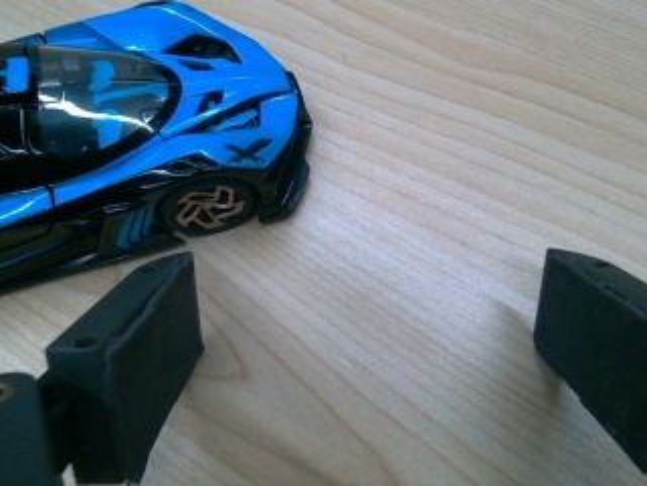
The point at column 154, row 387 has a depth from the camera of 2.7 inches.
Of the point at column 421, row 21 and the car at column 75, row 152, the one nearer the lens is the car at column 75, row 152.
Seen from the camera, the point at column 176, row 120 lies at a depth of 4.2 inches.
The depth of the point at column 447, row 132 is 5.2 inches.
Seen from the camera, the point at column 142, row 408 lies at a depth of 2.5 inches.
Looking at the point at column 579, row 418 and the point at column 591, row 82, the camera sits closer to the point at column 579, row 418.
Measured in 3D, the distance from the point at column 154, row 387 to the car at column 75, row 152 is 2.3 inches.
